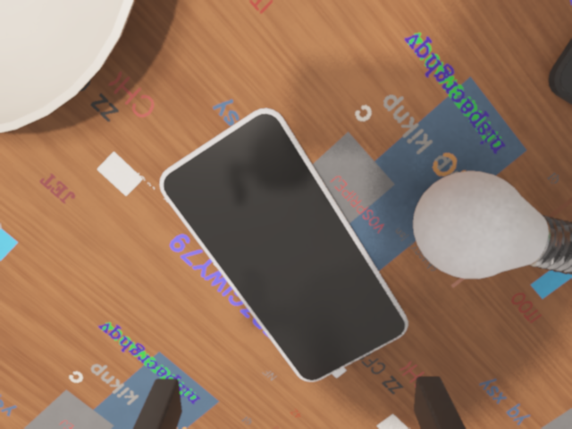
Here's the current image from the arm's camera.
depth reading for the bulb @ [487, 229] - 0.180 m.
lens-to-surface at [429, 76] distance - 0.210 m.
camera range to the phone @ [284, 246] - 0.226 m.
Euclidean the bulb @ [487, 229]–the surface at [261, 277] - 0.114 m.
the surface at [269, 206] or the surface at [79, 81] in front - The surface at [79, 81].
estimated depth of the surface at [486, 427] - 0.274 m.
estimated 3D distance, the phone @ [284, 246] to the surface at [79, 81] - 0.121 m.
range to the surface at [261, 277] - 0.232 m.
